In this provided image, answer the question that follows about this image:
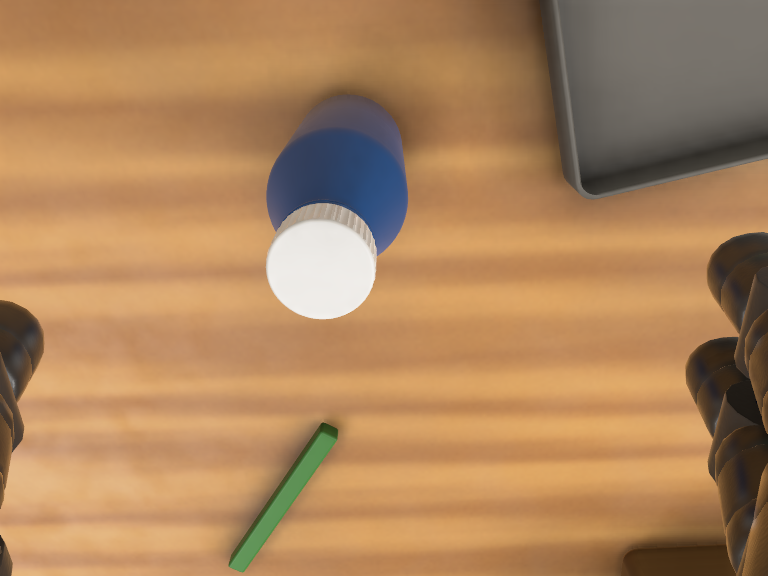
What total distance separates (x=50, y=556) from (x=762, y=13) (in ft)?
1.852

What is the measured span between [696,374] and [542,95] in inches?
9.08

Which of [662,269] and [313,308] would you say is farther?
[662,269]

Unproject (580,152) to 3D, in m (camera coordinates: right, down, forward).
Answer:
(0.105, -0.072, 0.334)

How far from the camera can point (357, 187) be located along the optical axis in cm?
21.2

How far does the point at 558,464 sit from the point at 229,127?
11.86 inches

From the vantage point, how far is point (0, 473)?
0.090 m

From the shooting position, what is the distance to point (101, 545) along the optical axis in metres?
0.456

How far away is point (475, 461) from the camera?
0.424 m

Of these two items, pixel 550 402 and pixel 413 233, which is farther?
pixel 550 402

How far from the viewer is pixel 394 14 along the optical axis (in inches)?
12.14

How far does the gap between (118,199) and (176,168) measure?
0.127 ft

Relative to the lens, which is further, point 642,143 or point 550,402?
point 550,402

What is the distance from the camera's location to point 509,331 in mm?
382

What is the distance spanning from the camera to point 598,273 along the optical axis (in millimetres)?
366

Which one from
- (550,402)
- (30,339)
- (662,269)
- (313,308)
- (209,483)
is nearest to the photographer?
(30,339)

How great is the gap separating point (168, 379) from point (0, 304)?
0.286 metres

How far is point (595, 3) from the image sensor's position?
304 millimetres

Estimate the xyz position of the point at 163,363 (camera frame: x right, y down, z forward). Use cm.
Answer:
(-13.8, 4.7, 39.2)

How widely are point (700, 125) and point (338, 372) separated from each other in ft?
0.813

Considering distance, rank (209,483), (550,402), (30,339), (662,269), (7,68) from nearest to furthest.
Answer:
(30,339), (7,68), (662,269), (550,402), (209,483)

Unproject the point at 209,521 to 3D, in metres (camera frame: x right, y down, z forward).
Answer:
(-0.124, 0.166, 0.446)

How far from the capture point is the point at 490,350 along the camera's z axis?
1.272 ft
